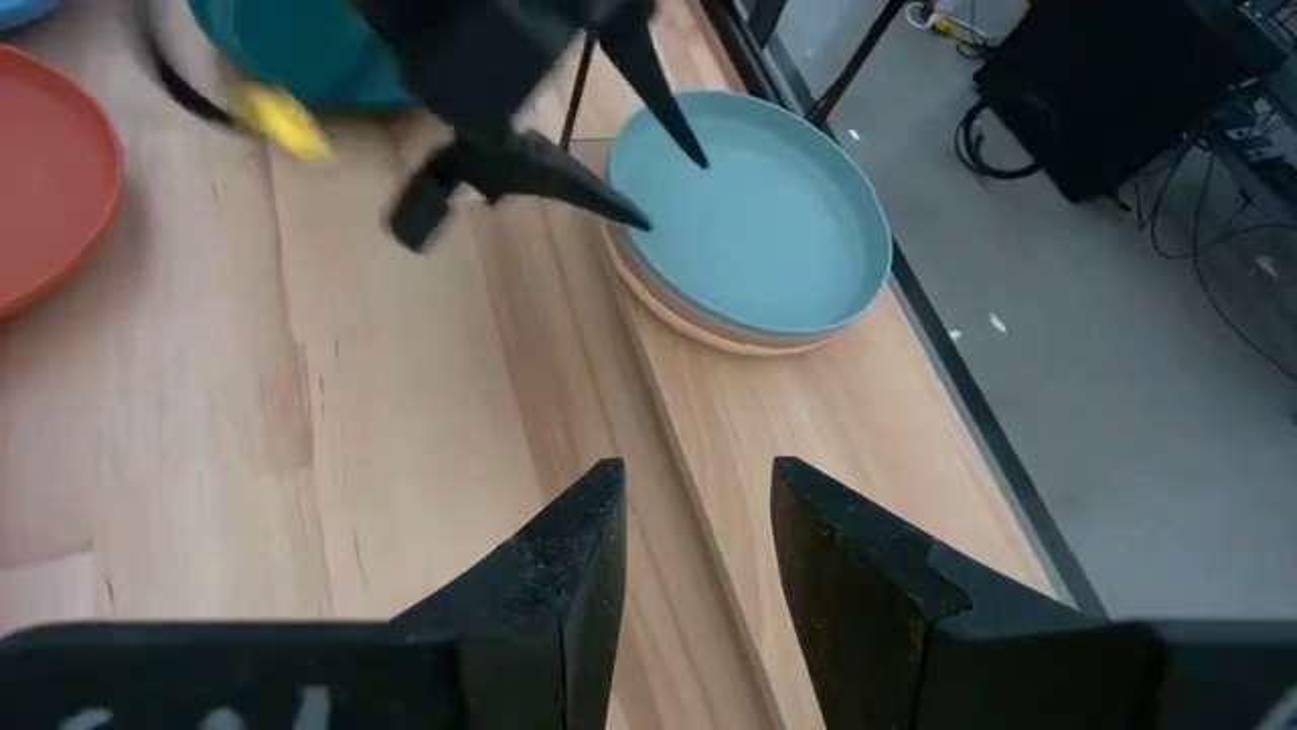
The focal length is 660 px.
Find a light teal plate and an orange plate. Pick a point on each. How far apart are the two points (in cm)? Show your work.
Light teal plate: at (767, 244), depth ≈ 43.4 cm
Orange plate: at (61, 149), depth ≈ 36.6 cm
Offset in the image plane ≈ 41.0 cm
Depth offset = 43.4 - 36.6 = 6.8 cm
Straight-line distance = √(offset in the image plane² + depth offset²) = √(41.0² + 6.8²) = 41.6 cm
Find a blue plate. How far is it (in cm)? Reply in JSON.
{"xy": [304, 43], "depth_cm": 41.7}
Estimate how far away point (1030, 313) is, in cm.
195.2
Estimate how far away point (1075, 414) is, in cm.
180.7
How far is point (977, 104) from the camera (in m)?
2.296
